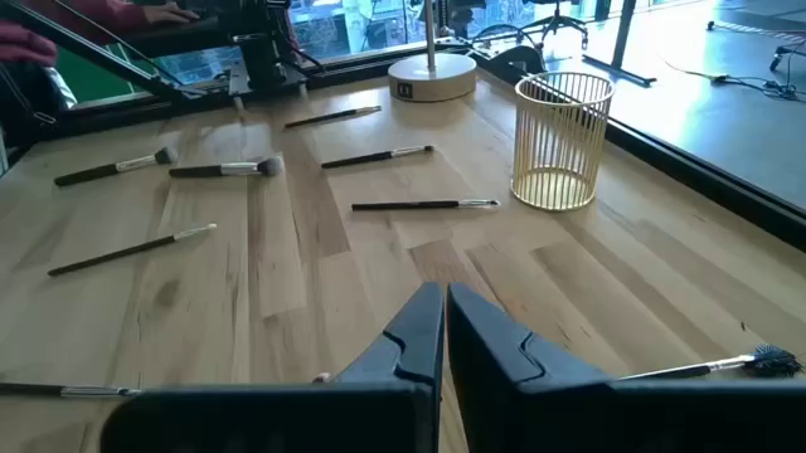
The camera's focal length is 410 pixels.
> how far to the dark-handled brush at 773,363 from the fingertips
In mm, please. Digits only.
238
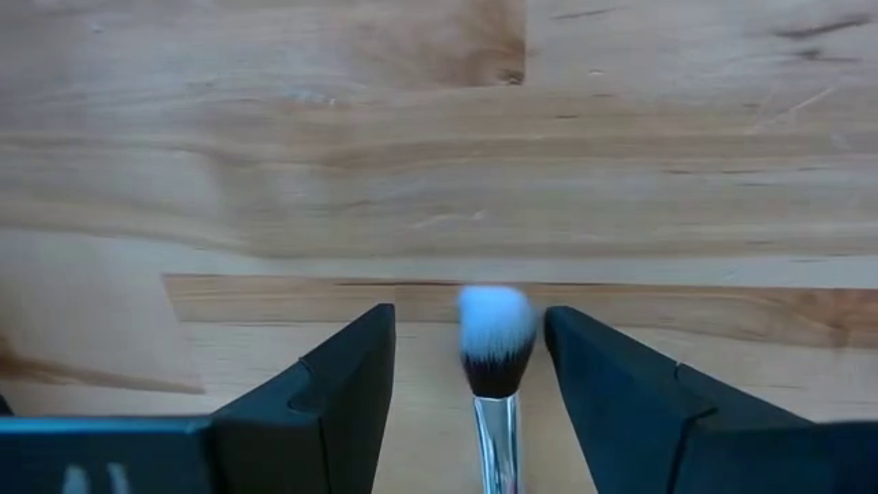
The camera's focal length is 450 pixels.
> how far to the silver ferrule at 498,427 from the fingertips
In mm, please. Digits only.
28
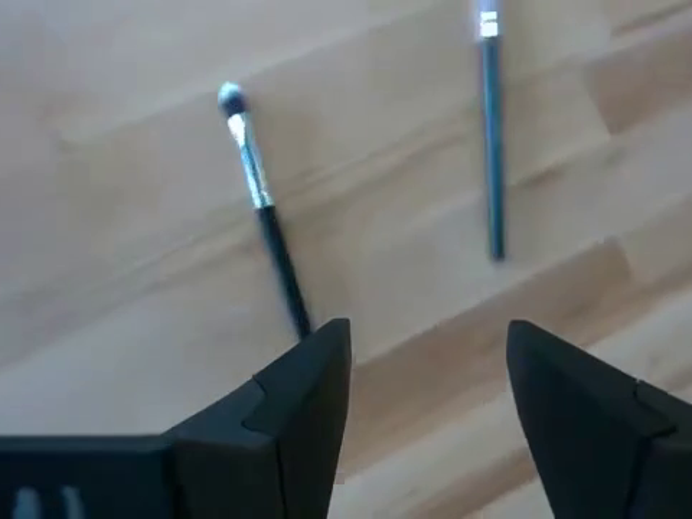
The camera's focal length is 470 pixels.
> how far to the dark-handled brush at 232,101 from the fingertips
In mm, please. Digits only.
141
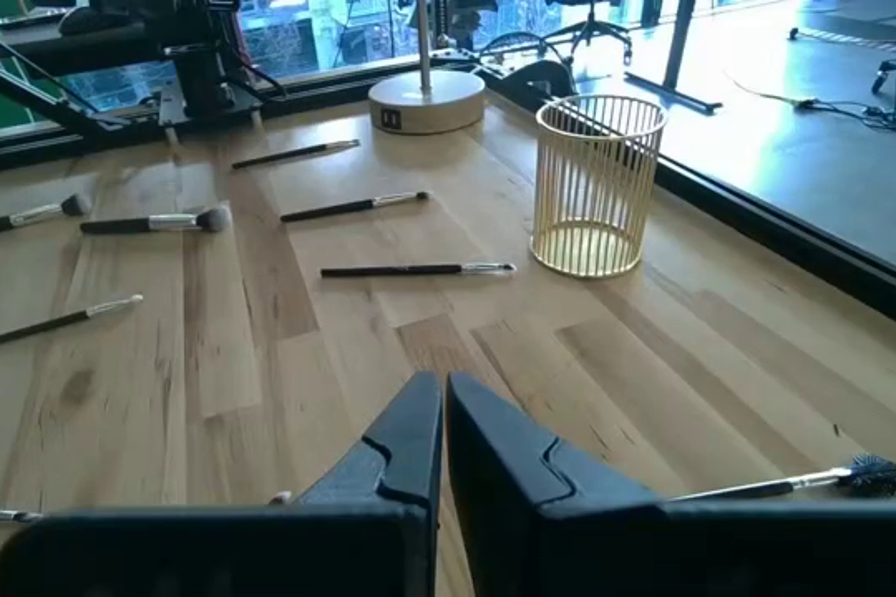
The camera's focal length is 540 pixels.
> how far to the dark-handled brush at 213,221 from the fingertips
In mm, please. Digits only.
405
